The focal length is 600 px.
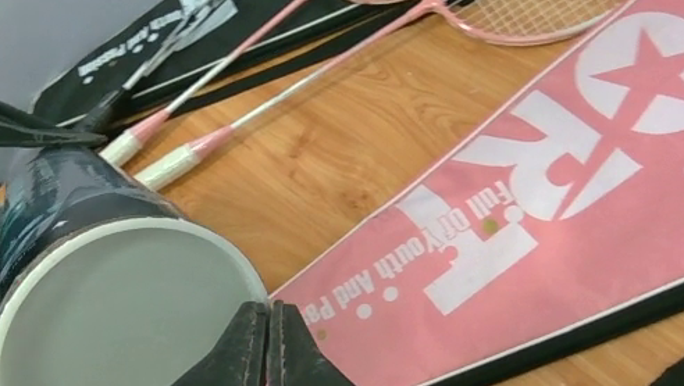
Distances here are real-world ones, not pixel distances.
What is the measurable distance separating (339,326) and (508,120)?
0.682ft

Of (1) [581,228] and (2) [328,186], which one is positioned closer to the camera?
(1) [581,228]

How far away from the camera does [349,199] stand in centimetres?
52.5

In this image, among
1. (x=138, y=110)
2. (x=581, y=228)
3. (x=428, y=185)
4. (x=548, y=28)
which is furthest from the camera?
(x=138, y=110)

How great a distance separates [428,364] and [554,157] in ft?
0.577

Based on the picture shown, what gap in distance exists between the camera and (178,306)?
141 mm

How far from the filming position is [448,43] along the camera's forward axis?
56.6 centimetres

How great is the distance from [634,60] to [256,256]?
0.334m

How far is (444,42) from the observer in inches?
22.41

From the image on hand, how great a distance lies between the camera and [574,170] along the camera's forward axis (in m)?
0.450

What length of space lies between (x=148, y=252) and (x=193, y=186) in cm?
47.0

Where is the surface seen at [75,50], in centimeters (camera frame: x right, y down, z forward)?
(-34.6, -18.6, 75.4)

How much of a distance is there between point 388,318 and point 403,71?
9.46 inches

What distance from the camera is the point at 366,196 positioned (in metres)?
0.521

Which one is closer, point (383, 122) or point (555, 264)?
point (555, 264)

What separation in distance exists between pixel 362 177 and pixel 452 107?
0.096 m

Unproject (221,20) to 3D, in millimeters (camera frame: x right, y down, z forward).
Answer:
(-137, -194, 678)

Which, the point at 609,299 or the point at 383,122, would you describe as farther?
the point at 383,122

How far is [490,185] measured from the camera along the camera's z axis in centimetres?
46.0

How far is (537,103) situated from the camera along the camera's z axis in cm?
49.0

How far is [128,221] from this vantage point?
13.4 cm

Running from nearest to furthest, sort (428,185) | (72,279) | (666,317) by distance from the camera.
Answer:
(72,279), (666,317), (428,185)

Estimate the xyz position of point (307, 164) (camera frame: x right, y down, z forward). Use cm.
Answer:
(-3.3, -2.6, 55.8)
